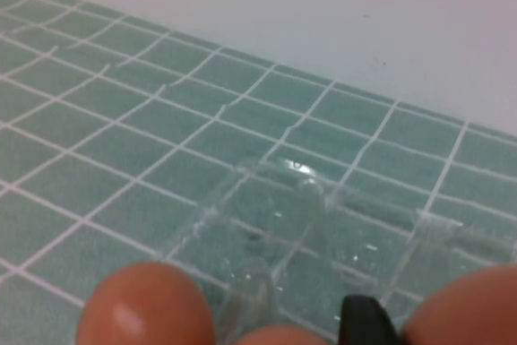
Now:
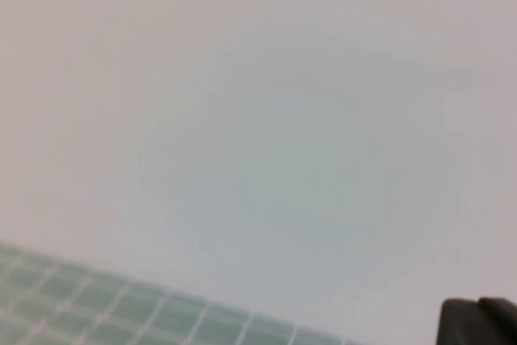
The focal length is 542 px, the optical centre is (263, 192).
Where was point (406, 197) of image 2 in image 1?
out of view
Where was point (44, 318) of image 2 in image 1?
[61, 80]
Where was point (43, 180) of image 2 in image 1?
out of view
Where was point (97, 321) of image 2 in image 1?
[128, 92]
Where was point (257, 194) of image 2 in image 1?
out of view
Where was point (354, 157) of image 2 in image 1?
out of view
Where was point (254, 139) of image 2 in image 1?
out of view
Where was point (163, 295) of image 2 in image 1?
[216, 78]
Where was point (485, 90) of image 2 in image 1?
out of view
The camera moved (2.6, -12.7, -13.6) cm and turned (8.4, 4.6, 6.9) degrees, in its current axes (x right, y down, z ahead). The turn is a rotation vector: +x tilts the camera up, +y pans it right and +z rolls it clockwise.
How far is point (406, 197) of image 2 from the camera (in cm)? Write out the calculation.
In image 1: out of view, so can't triangulate
Depth ≈ 45.9 cm
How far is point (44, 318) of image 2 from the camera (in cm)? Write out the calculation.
In image 1: (61, 80)
Lens distortion: small
With the camera's turn undone = (61, 80) rotated by (-8.4, -4.6, -6.9) degrees = (6, 186)
Shift in y = 186 - 318 = -132 px
Pixels from centre = 186 - 192 = -6 px
Depth = (focal length * move down - pixels from centre * move ahead) / shift = (542 * (-12.7) - (-6) * (-13.6)) / (-132) = (-6883.4 - 81.6) / (-132) = -6965 / (-132) = 52.8 cm
